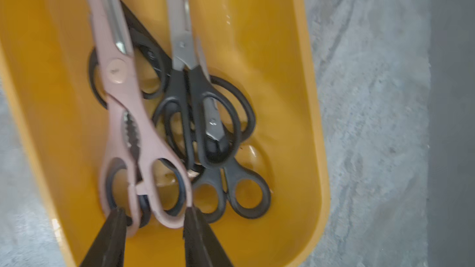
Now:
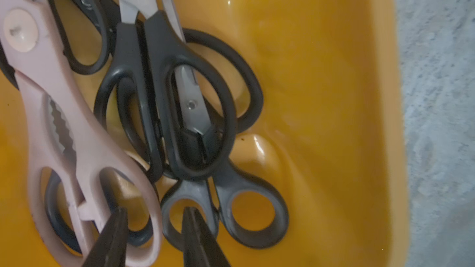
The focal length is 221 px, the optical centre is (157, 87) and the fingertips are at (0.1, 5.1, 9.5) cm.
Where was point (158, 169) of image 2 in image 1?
[191, 162]
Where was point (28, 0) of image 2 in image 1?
[124, 54]
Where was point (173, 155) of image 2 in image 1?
[201, 153]
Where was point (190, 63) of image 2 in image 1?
[214, 97]
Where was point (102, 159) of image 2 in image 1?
[159, 153]
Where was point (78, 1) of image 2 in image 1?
[146, 54]
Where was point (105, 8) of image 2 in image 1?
[165, 59]
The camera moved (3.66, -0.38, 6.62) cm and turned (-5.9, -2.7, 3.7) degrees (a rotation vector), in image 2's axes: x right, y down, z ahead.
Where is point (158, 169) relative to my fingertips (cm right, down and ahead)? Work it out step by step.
Match in image 1: (191, 162)
Lens distortion: small
Without the rotation = (191, 162) rotated by (5.9, 2.7, -3.7) degrees = (205, 135)
Parallax in x = 205 - 158 = 47 px
Pixels from centre = 205 - 157 = 48 px
Depth = (focal length × move right - pixels from centre × move ahead) / parallax = (221 × 3.66 - 48 × 6.62) / 47 = (808.86 - 317.76) / 47 = 491.1 / 47 = 10.4 cm
Right of the camera ≈ 0.1 cm
Down from the camera ≈ 3.6 cm
From the fingertips = (right, down, depth) - fingertips = (0.1, 3.6, 10.4) - (0.1, 5.1, 9.5) = (0.0, -1.5, 0.9) cm
Between the fingers? maybe
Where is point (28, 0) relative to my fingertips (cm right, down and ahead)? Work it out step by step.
Match in image 1: (124, 54)
Lens distortion: small
Without the rotation = (124, 54) rotated by (5.9, 2.7, -3.7) degrees = (131, 32)
Parallax in x = 131 - 28 = 103 px
Pixels from centre = 131 - 157 = -26 px
Depth = (focal length × move right - pixels from centre × move ahead) / parallax = (221 × 3.66 - (-26) × 6.62) / 103 = (808.86 - (-172.12)) / 103 = 980.98 / 103 = 9.5 cm
Right of the camera ≈ -5.5 cm
Down from the camera ≈ -3.5 cm
From the fingertips = (right, down, depth) - fingertips = (-5.5, -3.5, 9.5) - (0.1, 5.1, 9.5) = (-5.6, -8.6, 0.0) cm
Between the fingers? no
